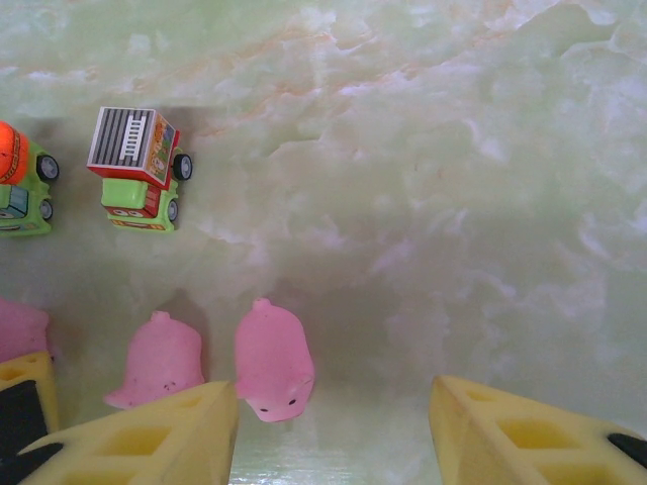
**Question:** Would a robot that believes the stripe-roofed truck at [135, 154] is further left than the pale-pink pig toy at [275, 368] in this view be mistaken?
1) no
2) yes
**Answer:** 1

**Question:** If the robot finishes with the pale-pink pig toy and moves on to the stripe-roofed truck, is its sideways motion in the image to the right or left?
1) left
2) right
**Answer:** 1

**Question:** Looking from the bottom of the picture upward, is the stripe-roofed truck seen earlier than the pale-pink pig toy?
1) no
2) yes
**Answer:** 1

